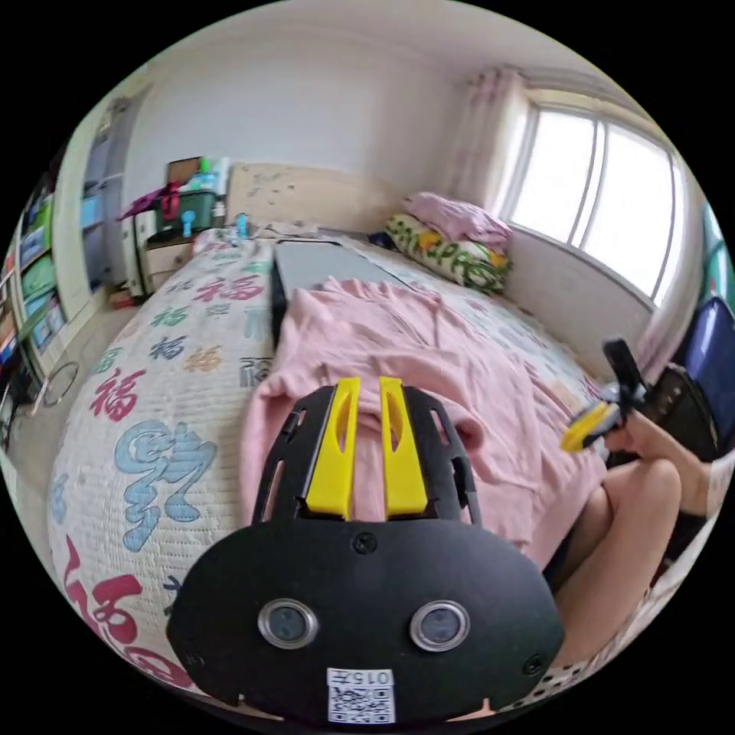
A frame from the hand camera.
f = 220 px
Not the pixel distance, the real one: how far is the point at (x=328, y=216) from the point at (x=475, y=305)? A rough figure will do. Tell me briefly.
172 cm
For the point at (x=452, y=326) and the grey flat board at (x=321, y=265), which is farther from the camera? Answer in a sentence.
That's the grey flat board at (x=321, y=265).
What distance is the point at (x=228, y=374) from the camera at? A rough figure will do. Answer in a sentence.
Its depth is about 31 cm.
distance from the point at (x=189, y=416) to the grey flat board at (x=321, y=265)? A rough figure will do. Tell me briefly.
About 80 cm, straight-line.
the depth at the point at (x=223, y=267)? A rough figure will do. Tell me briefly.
Roughly 71 cm from the viewpoint.
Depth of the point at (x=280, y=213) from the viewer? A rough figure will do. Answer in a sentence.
The depth is 157 cm.
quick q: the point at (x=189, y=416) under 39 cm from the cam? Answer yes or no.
Yes.
